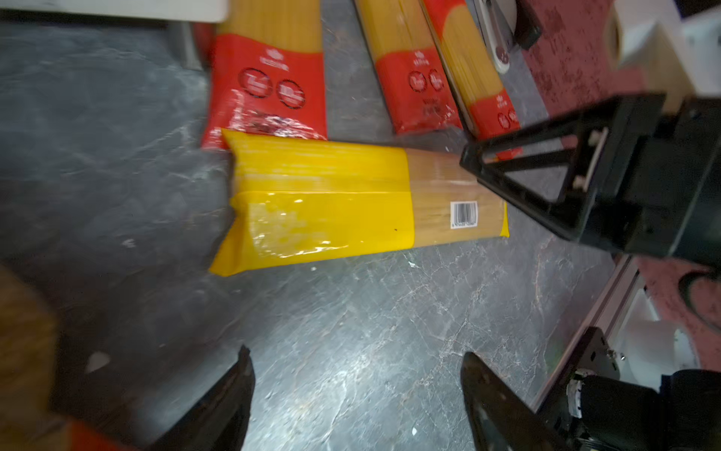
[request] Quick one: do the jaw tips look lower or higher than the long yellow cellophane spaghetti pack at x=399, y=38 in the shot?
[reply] lower
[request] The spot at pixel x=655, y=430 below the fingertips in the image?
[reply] yes
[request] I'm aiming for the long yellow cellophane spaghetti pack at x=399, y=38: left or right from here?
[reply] right
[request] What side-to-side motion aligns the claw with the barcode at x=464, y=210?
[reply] right: 11 cm
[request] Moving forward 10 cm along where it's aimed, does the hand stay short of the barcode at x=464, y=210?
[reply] yes
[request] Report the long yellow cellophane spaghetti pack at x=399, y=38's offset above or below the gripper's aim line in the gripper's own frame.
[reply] up: 13 cm
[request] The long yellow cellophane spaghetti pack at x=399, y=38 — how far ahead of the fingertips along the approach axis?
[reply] 24 cm
